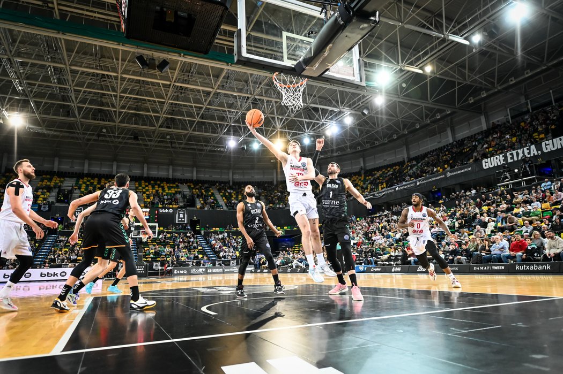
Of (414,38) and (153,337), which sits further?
(414,38)

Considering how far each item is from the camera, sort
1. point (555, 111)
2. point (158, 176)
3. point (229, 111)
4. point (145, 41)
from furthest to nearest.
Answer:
point (158, 176) > point (229, 111) > point (555, 111) > point (145, 41)

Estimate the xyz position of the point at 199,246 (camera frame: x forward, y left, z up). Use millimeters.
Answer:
(28266, 6855, -5035)

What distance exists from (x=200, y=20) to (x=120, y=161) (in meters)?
34.0

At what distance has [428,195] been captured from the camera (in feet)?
83.4

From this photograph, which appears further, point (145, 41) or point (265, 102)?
point (265, 102)

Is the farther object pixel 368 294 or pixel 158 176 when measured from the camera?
pixel 158 176

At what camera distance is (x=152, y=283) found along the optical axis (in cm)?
1326

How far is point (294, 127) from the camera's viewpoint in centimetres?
2853

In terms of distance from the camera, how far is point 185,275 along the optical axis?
20.9 metres

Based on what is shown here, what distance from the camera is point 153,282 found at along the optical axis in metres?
13.7

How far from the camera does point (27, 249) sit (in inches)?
214

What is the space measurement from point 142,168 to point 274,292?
32.0 metres

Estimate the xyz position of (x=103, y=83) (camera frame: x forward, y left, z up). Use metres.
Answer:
(20.06, 10.58, 6.19)

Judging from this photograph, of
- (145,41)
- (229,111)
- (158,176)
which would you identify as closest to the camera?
(145,41)

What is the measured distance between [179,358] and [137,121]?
94.1 feet

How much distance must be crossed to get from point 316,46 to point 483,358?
23.1 feet

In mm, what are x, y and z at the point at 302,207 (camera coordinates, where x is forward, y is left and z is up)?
(5641, -345, -341)

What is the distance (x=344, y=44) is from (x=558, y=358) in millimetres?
6606

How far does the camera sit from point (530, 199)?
1414 cm

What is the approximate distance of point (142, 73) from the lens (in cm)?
1998

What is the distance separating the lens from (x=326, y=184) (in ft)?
18.8

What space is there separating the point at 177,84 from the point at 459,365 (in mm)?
19478
